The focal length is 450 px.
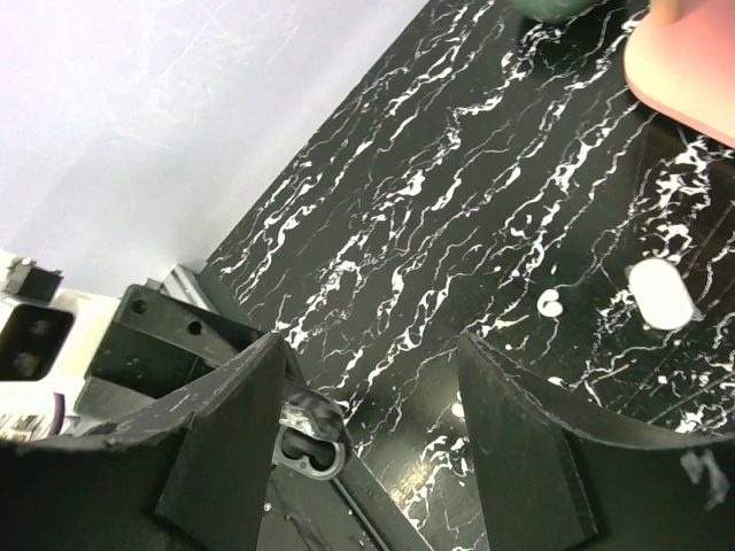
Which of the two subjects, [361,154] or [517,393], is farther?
[361,154]

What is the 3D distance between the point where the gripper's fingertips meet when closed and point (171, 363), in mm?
159

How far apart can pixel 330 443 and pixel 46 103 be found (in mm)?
588

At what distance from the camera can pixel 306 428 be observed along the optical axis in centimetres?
19.5

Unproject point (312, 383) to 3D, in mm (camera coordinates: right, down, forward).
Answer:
(-73, 128, 555)

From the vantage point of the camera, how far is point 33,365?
0.24 metres

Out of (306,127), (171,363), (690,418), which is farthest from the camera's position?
(306,127)

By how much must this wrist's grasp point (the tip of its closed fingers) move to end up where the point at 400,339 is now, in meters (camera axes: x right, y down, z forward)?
(0.035, 0.049, 0.376)

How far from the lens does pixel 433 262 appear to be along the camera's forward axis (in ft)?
1.78

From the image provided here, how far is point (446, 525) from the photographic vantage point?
425 millimetres

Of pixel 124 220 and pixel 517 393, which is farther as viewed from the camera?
pixel 124 220

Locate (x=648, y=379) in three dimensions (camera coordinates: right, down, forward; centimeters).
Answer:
(24.5, 8.8, 39.5)

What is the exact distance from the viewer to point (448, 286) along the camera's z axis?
52.2 cm

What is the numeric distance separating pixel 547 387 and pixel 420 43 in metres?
0.74

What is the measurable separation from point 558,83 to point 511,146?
102 mm

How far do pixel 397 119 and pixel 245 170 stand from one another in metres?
0.27

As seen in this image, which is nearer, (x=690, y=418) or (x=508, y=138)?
(x=690, y=418)

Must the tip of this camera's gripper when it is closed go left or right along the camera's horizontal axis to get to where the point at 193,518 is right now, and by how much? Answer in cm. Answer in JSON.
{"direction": "left", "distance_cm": 2.8}

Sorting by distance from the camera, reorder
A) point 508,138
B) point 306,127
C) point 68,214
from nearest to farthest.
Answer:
1. point 508,138
2. point 68,214
3. point 306,127

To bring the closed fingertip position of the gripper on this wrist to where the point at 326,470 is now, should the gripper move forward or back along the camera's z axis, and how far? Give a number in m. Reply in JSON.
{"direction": "forward", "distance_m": 0.056}

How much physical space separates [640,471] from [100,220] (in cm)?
75.6

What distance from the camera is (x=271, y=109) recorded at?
72.1cm

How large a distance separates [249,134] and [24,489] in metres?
0.74

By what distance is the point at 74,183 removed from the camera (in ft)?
2.00

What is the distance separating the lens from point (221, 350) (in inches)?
9.63

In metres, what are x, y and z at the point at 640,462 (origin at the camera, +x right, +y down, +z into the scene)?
(0.028, 0.019, 0.046)

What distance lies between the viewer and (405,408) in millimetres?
488
